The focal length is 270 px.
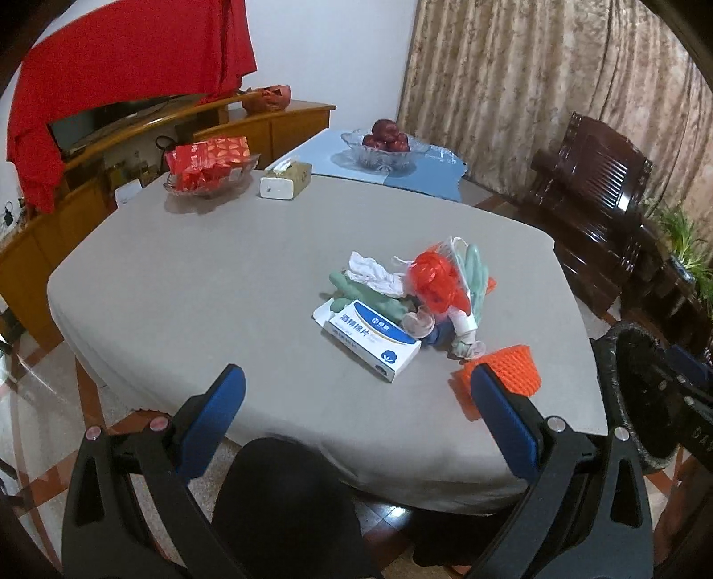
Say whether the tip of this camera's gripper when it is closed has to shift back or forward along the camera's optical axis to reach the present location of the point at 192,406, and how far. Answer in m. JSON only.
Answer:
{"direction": "back", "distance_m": 0.052}

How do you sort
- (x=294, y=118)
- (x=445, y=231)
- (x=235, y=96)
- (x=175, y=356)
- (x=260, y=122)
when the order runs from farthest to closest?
(x=294, y=118) > (x=260, y=122) > (x=235, y=96) > (x=445, y=231) > (x=175, y=356)

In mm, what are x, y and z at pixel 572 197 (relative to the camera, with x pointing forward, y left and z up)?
(1381, -1470, 654)

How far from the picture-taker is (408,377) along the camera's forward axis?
324mm

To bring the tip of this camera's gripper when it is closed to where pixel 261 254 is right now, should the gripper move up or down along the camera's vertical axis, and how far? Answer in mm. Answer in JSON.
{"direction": "up", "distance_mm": 101}

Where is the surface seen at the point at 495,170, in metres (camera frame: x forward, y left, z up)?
(2.001, -1.181, 1.055)

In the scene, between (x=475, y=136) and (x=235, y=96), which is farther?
(x=475, y=136)

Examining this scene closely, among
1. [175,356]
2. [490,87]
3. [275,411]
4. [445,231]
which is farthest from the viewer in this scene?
[490,87]

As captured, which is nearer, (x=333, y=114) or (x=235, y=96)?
(x=235, y=96)

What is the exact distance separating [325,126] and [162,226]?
4.015 ft

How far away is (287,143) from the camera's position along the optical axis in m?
1.29

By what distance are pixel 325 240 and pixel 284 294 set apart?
0.15m

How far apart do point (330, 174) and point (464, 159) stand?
6.409 ft

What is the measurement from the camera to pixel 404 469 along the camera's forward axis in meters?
0.26

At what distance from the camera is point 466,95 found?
1768mm

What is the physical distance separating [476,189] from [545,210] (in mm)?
939

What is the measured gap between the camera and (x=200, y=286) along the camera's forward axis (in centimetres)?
39.9

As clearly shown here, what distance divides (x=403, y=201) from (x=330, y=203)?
0.588ft

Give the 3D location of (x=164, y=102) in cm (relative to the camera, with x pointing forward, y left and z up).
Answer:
(77.2, 88.2, 86.1)

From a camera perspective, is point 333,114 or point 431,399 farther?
point 333,114

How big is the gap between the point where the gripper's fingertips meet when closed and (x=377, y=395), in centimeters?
19.6

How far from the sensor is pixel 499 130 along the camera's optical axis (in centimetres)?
177.0

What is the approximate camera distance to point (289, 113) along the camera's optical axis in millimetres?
1177

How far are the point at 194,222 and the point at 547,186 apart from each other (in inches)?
63.55

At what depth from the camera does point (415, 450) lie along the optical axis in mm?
261

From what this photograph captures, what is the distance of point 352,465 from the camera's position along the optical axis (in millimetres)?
270

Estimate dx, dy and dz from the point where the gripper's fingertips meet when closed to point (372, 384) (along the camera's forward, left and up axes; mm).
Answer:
(184, -16, -75)
